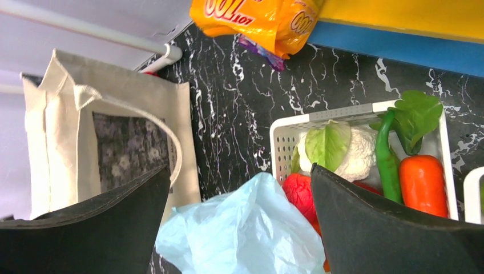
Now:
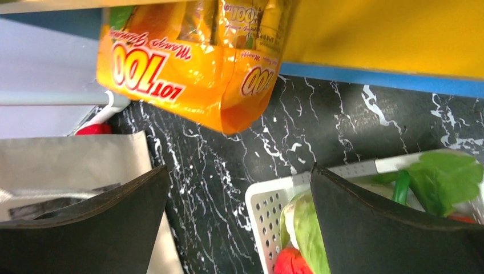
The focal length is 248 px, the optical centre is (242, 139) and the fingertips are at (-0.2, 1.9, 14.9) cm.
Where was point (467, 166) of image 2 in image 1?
[434, 107]
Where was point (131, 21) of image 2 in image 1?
out of view
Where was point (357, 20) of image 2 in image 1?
out of view
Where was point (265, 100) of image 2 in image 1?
[301, 42]
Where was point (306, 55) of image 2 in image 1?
[337, 13]
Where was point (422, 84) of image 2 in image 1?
[422, 58]
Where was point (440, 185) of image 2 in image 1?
[415, 125]
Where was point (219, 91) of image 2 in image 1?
[277, 22]
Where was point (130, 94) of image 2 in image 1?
[216, 21]
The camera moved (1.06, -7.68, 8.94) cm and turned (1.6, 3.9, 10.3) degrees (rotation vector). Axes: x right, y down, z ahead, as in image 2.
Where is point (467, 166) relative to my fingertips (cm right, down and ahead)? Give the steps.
Same point in image 1: (434, 107)
Lens distortion: small
With the camera's turn undone = (434, 107) rotated by (-1.6, -3.9, -10.3) degrees = (400, 85)
Shift in y = 85 - 166 = -81 px
Pixels from centre = 85 - 139 = -54 px
Depth = (focal length * move down - pixels from centre * move ahead) / shift = (248 * (-7.68) - (-54) * 8.94) / (-81) = (-1904.64 - (-482.76)) / (-81) = -1421.88 / (-81) = 17.6 cm
Right of the camera ≈ 16.2 cm
Down from the camera ≈ 2.0 cm
From the fingertips = (right, down, depth) - fingertips = (16.2, 2.0, 17.6) - (-0.2, 1.9, 14.9) = (16.4, 0.1, 2.7) cm
Is that point where the fingertips would close? no
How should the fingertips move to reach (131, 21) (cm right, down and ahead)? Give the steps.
Same point in image 1: out of view, so can't triangulate
Depth by eye ≈ 16.1 cm
Right of the camera = (x - centre x) * depth / focal length = (131 - 242) * 16.1 / 248 = -7.2 cm
Down from the camera = (y - centre y) * depth / focal length = (21 - 139) * 16.1 / 248 = -7.7 cm
From the fingertips = (right, down, depth) - fingertips = (-7.2, -7.7, 16.1) - (-0.2, 1.9, 14.9) = (-7.0, -9.6, 1.2) cm
Is that point where the fingertips would close? no
